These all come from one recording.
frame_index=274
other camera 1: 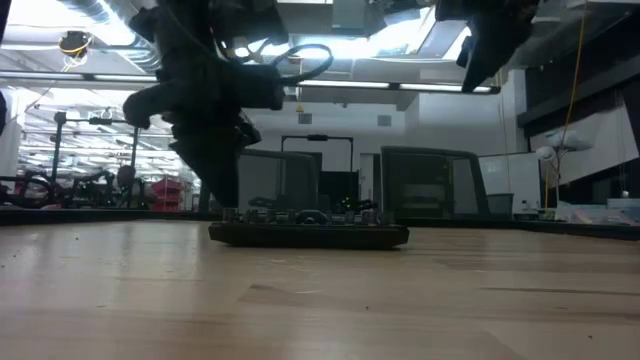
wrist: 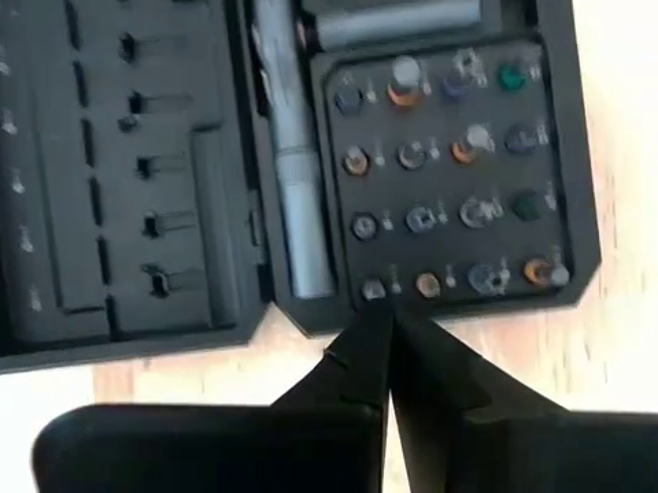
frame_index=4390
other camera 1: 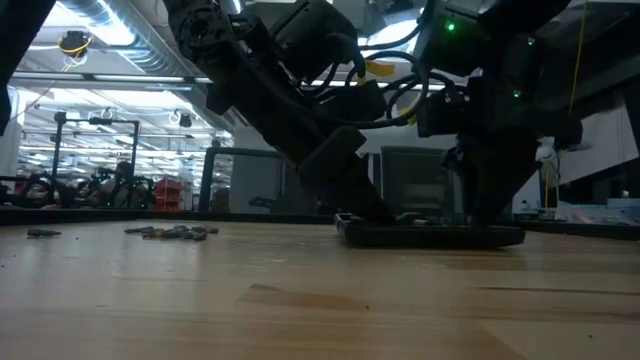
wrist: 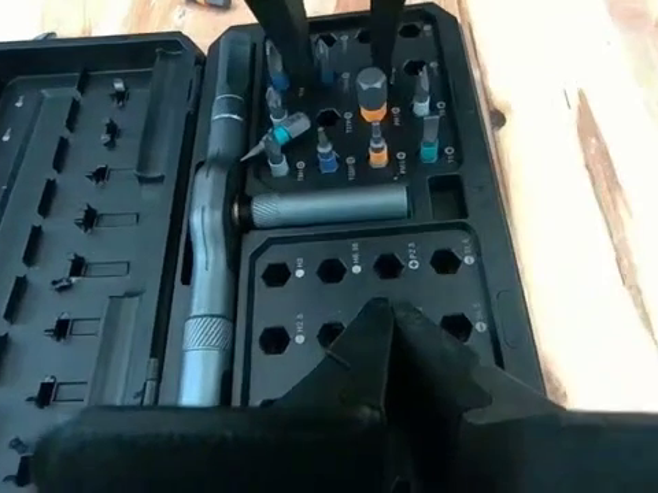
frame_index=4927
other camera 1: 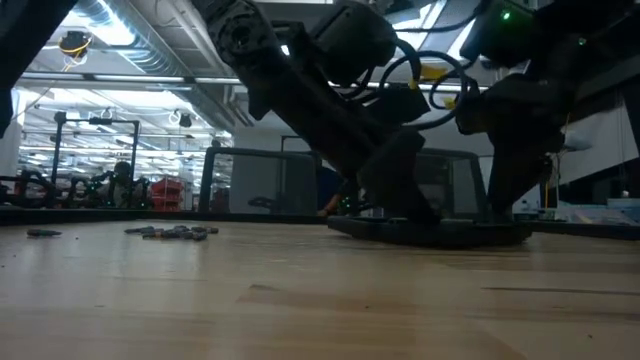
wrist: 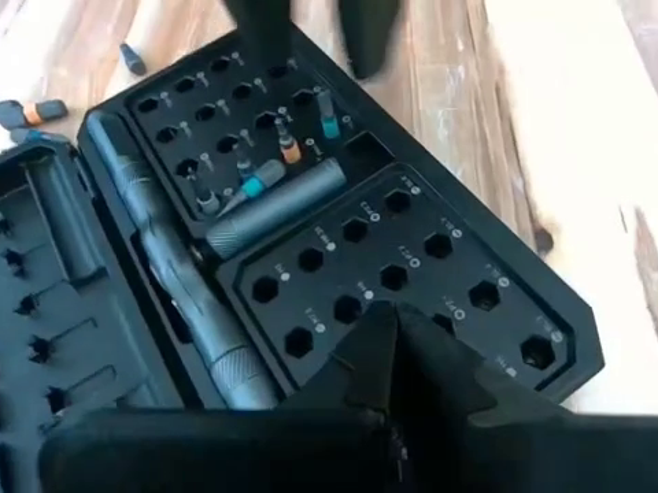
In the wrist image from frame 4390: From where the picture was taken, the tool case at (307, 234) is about 12 centimeters away.
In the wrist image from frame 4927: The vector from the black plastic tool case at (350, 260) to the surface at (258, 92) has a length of 8 centimeters.
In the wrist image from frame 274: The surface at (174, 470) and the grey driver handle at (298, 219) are 9 centimeters apart.
